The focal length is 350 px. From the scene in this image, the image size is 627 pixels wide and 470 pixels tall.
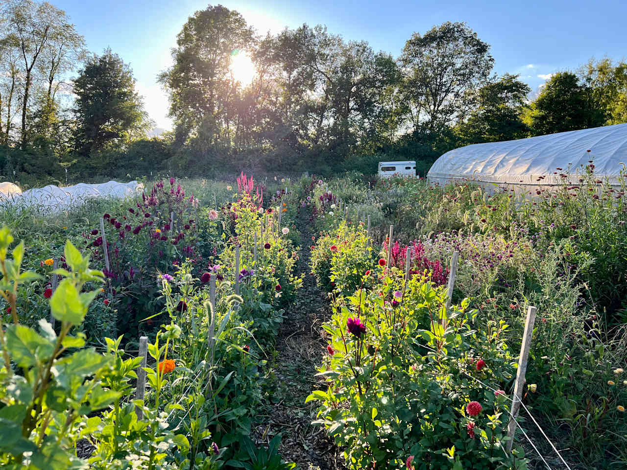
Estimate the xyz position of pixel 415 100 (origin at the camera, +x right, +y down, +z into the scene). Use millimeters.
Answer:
(7358, -9687, 24891)

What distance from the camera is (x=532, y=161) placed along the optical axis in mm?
7398

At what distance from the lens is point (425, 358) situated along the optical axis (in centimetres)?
216

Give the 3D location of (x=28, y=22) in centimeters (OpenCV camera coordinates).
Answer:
(-1474, -1099, 1784)

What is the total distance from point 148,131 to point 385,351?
26534 mm

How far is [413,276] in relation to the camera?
2.45 metres

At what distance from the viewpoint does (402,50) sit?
24.9 meters

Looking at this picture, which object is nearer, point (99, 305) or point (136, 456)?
point (136, 456)

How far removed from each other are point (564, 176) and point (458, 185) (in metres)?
3.07

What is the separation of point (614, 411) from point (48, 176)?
65.9 ft

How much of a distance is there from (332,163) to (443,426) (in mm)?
22033

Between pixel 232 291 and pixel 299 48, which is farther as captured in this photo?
pixel 299 48

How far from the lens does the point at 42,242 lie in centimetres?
336

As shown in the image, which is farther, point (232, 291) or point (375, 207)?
point (375, 207)

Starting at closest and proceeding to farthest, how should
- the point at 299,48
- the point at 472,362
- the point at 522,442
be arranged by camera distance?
the point at 472,362 → the point at 522,442 → the point at 299,48

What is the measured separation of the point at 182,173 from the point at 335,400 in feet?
63.6

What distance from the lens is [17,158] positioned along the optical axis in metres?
16.2

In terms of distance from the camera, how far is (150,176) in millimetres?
18516

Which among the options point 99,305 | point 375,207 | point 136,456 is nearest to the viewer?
point 136,456

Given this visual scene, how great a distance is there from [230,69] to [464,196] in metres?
19.4

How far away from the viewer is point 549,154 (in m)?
7.26

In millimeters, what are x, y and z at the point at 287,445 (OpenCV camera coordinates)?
(-162, 1321, 2170)

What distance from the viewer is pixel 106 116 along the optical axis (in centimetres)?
1986
